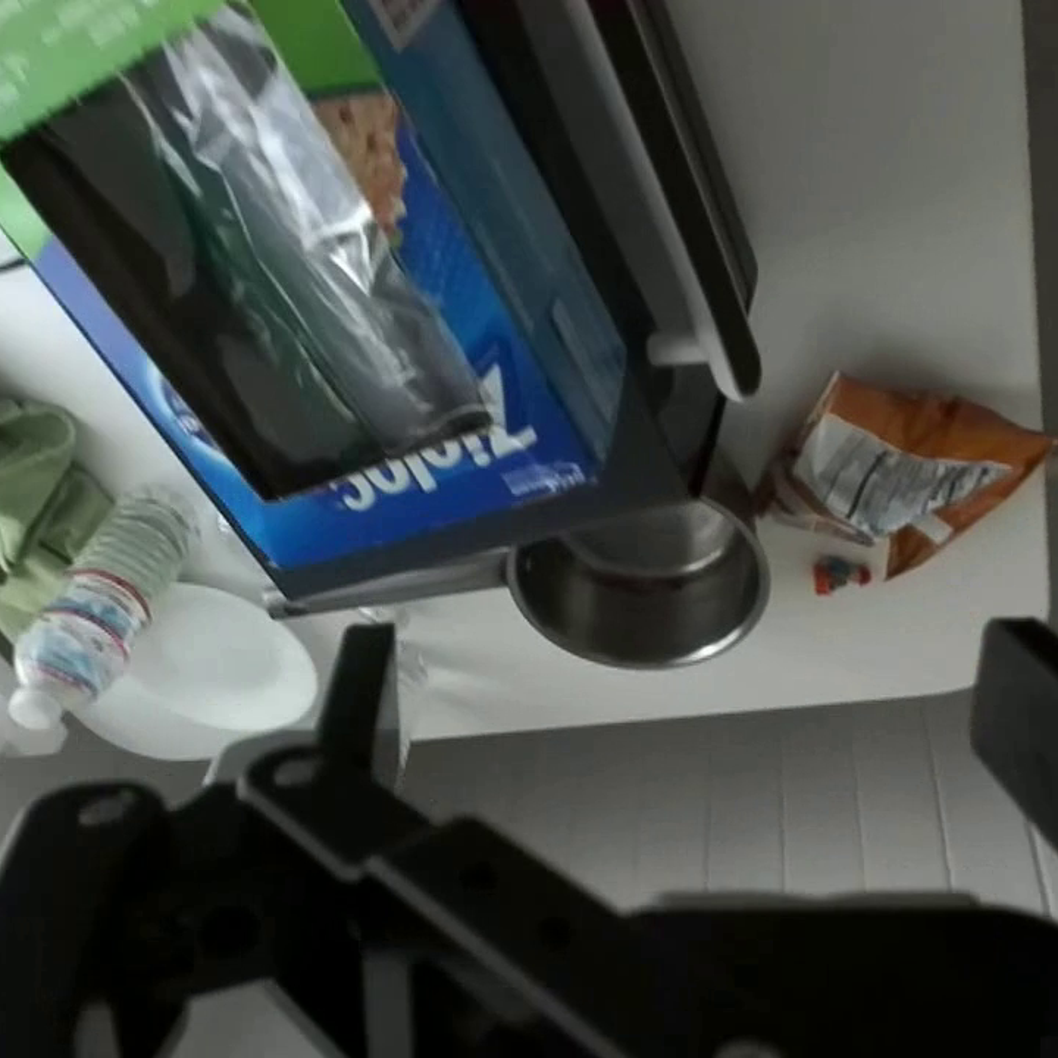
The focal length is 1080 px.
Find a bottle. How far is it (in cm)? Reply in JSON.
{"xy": [74, 644], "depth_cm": 65.3}
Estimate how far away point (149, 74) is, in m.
0.273
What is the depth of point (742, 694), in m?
0.807
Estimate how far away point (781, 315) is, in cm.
59.5
